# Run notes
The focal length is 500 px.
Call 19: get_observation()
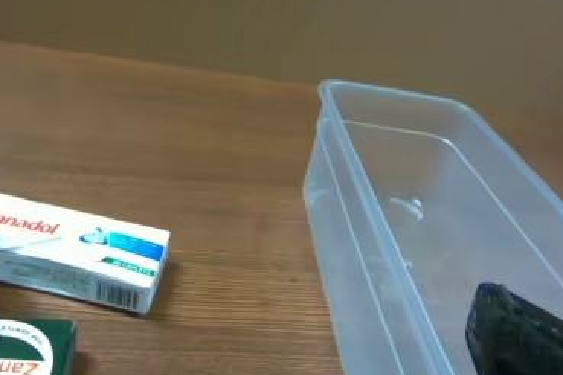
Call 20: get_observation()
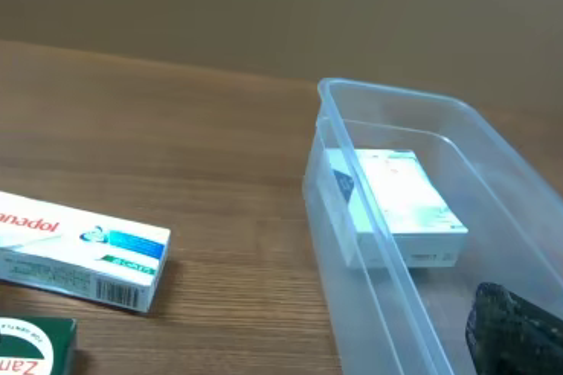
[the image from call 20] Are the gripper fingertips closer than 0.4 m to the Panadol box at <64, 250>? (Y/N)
Y
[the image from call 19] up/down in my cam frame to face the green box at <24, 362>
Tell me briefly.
Nudge it down.
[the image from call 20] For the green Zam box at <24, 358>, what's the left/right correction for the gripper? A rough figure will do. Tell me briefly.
0.10 m left, roughly.
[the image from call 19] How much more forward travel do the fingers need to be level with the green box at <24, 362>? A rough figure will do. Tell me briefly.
Something like 0.09 m.
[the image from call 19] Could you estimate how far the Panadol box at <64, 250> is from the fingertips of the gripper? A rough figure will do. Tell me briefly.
0.22 m away.
